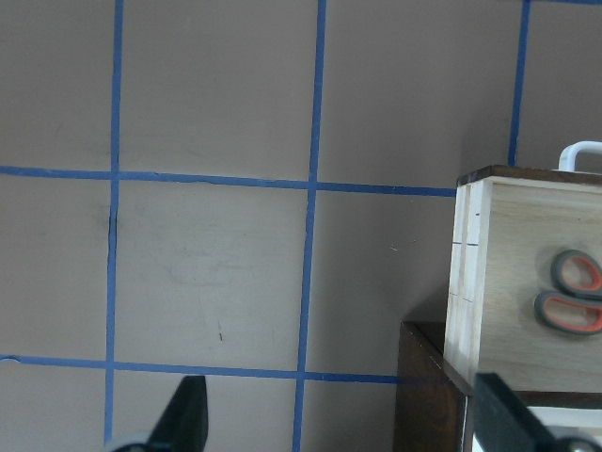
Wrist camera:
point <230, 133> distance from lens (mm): 531
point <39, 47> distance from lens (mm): 523
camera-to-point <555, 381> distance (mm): 420
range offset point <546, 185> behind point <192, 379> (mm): 229
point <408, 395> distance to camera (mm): 498
